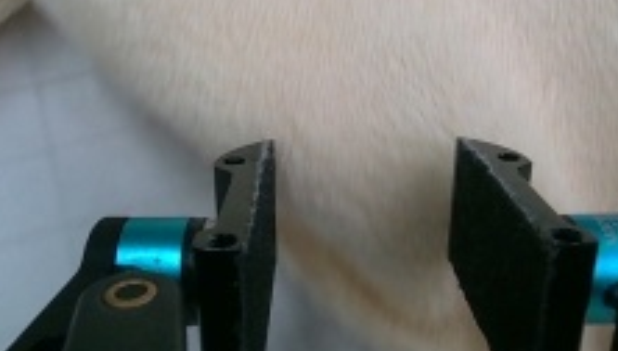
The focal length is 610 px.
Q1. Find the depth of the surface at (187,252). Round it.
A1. The distance between the lens and the surface at (187,252) is 8 centimetres.

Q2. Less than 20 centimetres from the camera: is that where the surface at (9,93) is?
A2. Yep.

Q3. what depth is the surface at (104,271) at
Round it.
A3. The camera is separated from the surface at (104,271) by 8 centimetres.

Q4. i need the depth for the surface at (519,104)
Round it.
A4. Measured from the camera, the surface at (519,104) is 13 centimetres away.

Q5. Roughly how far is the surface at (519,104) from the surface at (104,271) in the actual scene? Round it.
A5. The surface at (519,104) and the surface at (104,271) sit about 9 centimetres from each other.

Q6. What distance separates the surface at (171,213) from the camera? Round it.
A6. The camera is separated from the surface at (171,213) by 12 centimetres.

